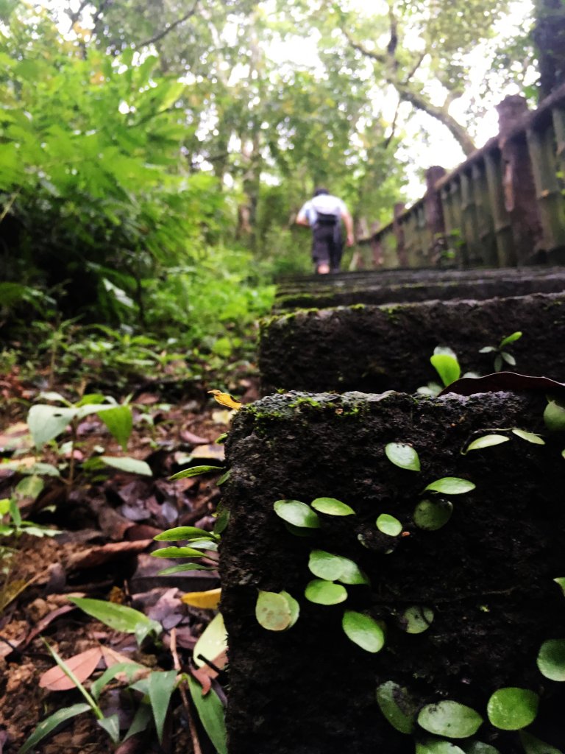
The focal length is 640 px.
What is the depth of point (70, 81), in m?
3.66
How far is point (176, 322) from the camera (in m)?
4.28
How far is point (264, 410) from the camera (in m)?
1.12
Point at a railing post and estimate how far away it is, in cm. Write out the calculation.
Location: (519, 181)
Edge pixels: (508, 96), (528, 262)
Span in pixels = sqrt((528 - 508)^2 + (262 - 96)^2) = 167 px
Real span: about 106.4 cm
Distance from the camera = focal length * real span / span in pixels = 640 * 106.4 / 167 = 407.8 cm
